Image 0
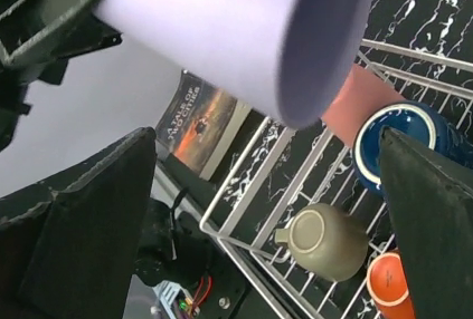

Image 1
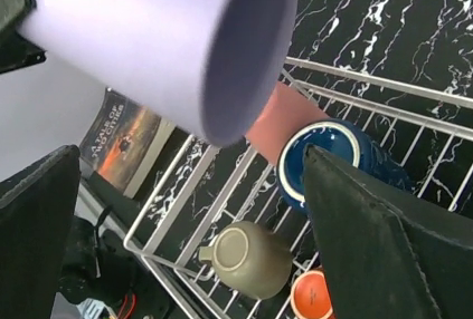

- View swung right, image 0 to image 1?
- Yes
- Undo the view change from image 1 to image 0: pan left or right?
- Right
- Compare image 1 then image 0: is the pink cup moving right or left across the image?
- Right
